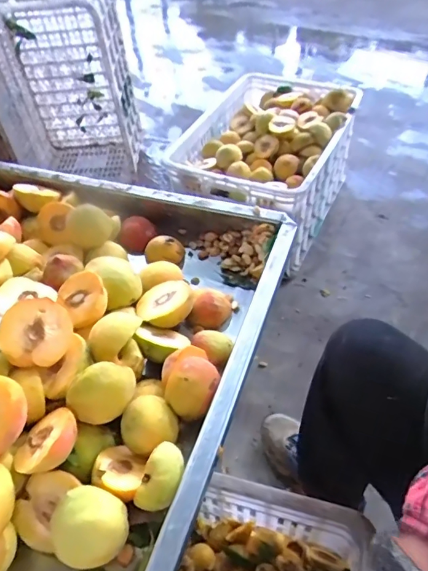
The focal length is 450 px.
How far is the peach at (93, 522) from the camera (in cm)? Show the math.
Edge pixels: (89, 485), (89, 569)
Real size ≈ 7.1 cm
Size in the image = 569 − 485 = 84 px
Depth = focal length × real size ÷ size in the image = 450 × 7.1 ÷ 84 = 38.0 cm
